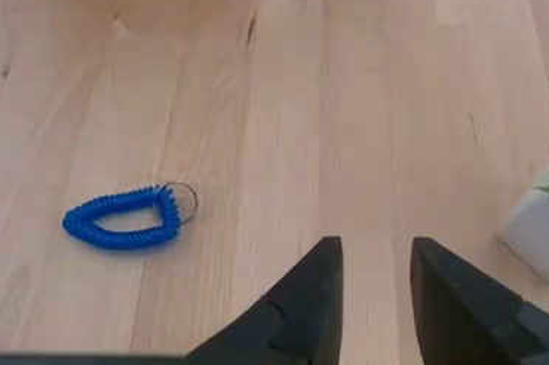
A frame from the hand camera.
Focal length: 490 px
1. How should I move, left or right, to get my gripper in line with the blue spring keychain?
Left.
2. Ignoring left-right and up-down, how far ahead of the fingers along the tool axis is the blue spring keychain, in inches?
5.8 in.
